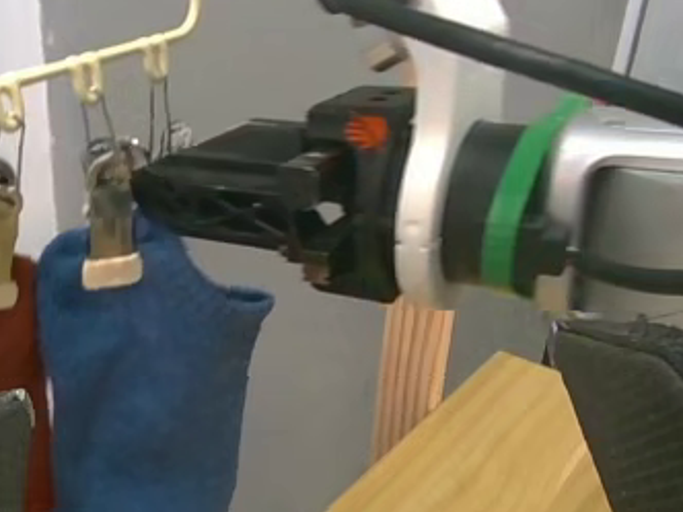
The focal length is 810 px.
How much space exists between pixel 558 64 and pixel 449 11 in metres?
0.040

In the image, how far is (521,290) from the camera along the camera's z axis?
0.708 ft

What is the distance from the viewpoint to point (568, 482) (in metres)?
0.474

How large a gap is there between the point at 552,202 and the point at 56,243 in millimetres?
146

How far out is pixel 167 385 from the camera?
0.865 ft

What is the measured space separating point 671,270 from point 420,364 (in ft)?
1.034

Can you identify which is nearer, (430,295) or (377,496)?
(430,295)

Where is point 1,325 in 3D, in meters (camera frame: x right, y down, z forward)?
(-0.104, 0.021, 0.238)

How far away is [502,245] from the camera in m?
0.210

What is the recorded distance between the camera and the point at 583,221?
0.207 metres

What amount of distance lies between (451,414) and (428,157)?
337mm

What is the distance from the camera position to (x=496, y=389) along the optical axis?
55.8 centimetres

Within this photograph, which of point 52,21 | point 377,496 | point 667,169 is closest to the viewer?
point 667,169

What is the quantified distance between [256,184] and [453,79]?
0.059 metres

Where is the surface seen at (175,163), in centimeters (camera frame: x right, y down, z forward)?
(-4.9, -2.7, 23.9)

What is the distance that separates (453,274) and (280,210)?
4.9 cm

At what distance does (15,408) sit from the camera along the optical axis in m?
0.096

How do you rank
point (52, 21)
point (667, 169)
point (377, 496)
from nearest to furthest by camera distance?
point (667, 169) → point (377, 496) → point (52, 21)

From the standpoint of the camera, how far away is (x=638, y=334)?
0.097 m

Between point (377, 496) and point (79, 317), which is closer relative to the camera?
point (79, 317)

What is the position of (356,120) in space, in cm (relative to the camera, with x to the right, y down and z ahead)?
(0.4, -3.6, 22.6)

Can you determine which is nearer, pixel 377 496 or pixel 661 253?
pixel 661 253

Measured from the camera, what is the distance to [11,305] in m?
0.238
